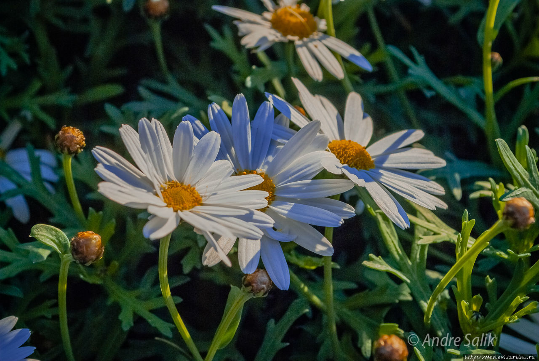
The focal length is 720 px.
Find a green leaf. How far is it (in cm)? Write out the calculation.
Position in the image: (237, 316)
Opposite edges: (223, 347), (238, 288)
Size in the image = √((238 - 223)² + (347 - 288)²) = 61 px
Actual size ≈ 1.6 cm
Depth = focal length × actual size / size in the image = 720 × 1.6 / 61 = 18.9 cm
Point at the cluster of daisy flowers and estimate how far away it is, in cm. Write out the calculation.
Position in the image: (265, 176)
Opposite edges: (100, 184), (442, 165)
Size in the image = √((442 - 100)² + (184 - 165)²) = 343 px
Actual size ≈ 9.1 cm
Depth = focal length × actual size / size in the image = 720 × 9.1 / 343 = 19.1 cm
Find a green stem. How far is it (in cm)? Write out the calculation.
Position in the image: (330, 297)
Opposite edges: (326, 227), (334, 356)
Size in the image = √((334 - 326)² + (356 - 227)²) = 129 px
Actual size ≈ 3.8 cm
Depth = focal length × actual size / size in the image = 720 × 3.8 / 129 = 21.2 cm
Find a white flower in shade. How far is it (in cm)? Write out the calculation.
Position in the image: (279, 185)
Opposite edges: (240, 94), (287, 288)
Size in the image = √((287 - 240)² + (288 - 94)²) = 200 px
Actual size ≈ 5.4 cm
Depth = focal length × actual size / size in the image = 720 × 5.4 / 200 = 19.4 cm
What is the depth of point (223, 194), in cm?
17.9
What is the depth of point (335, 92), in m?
0.29
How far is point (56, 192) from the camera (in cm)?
24.3
